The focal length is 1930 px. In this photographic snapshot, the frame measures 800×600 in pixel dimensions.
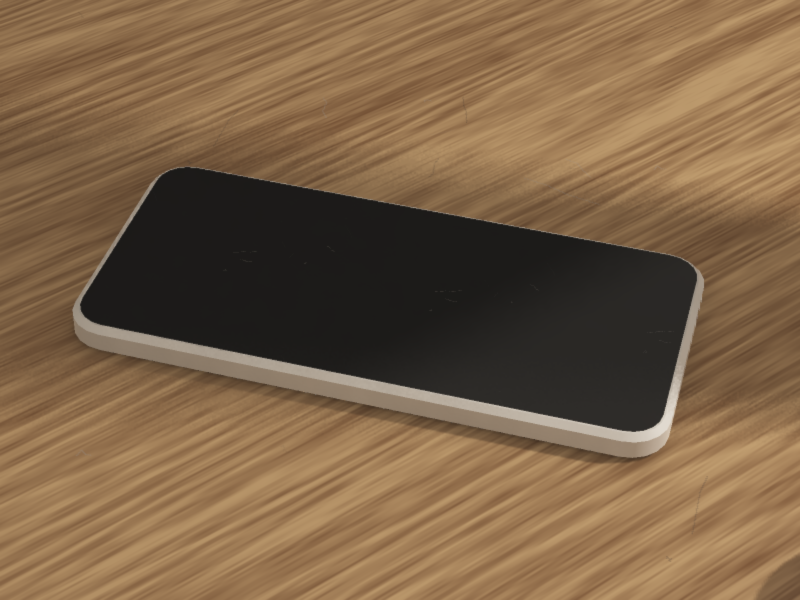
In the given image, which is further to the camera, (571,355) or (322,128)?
(322,128)

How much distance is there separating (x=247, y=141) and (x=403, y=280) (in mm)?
85

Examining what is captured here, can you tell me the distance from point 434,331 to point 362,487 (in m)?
0.050

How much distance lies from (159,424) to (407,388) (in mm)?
60

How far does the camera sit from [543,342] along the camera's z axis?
47.7cm

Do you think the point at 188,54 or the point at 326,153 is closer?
the point at 326,153

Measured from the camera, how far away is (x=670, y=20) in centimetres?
61.1

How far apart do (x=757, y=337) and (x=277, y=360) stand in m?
0.124

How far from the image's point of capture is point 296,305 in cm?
48.5

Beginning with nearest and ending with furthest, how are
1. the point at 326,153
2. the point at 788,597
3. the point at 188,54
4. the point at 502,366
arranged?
the point at 788,597
the point at 502,366
the point at 326,153
the point at 188,54

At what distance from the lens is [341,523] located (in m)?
0.439

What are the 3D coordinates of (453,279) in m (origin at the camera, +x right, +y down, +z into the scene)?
(0.014, -0.005, 0.495)

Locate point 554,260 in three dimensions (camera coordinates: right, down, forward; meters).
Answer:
(0.040, -0.010, 0.502)

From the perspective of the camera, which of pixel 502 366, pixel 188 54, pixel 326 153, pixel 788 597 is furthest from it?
pixel 188 54

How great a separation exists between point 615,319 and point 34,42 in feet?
0.706

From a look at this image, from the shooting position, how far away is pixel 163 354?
47.6 cm

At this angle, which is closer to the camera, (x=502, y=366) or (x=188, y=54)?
(x=502, y=366)

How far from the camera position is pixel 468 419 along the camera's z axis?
46.2cm

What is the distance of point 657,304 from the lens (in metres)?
0.489

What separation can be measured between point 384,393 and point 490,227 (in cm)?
7.0

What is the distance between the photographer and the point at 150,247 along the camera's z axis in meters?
0.502

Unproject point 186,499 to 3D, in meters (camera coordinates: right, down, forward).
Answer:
(-0.049, 0.046, 0.444)

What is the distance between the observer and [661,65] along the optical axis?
0.591m
